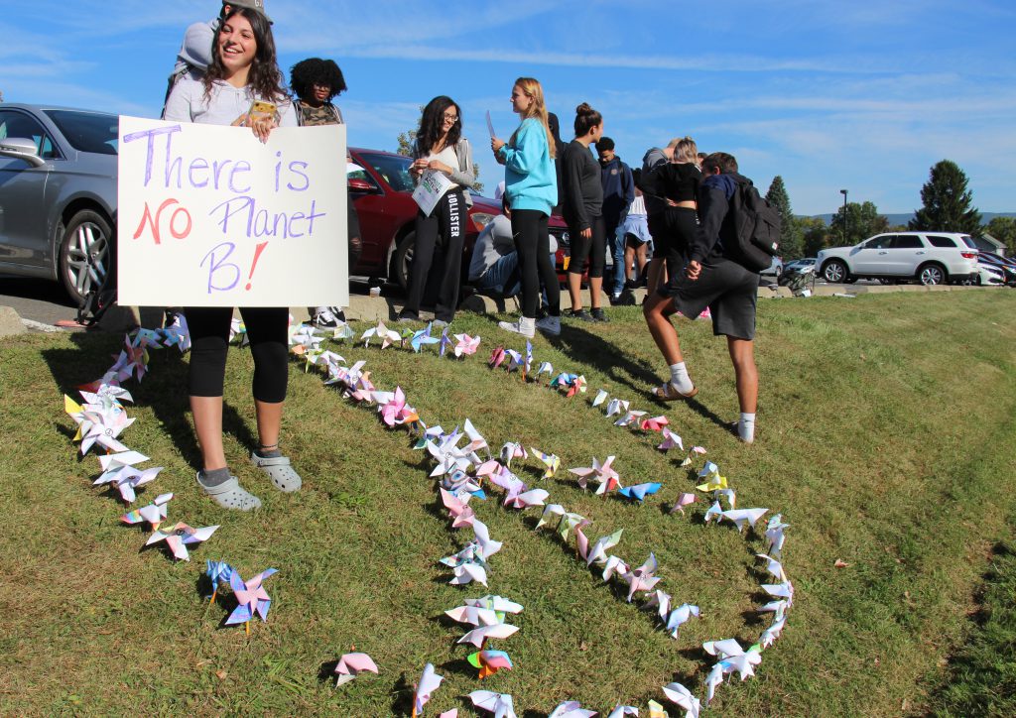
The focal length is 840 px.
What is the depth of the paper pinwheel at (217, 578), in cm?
301.4
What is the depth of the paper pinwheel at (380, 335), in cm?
571.9
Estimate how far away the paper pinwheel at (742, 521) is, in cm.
425.4
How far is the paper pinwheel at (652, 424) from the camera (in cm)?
540.6
